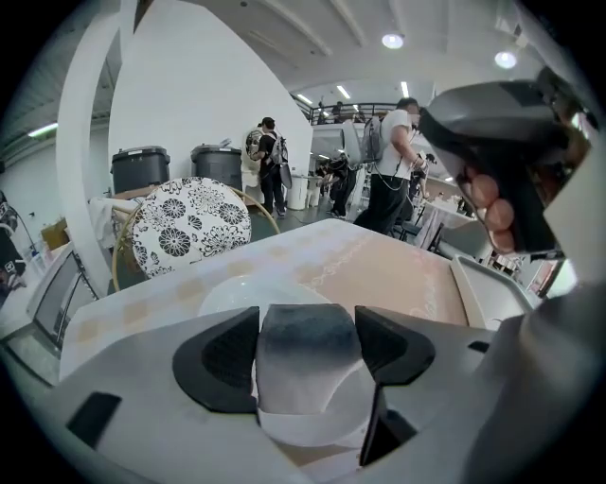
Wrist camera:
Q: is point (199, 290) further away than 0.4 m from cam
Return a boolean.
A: false
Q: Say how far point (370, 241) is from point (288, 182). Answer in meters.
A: 2.207
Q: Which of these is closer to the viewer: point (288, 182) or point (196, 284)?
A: point (196, 284)
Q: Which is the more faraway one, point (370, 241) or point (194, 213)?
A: point (194, 213)
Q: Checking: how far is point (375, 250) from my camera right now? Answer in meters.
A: 0.301
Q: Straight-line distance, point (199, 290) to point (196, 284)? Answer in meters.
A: 0.013
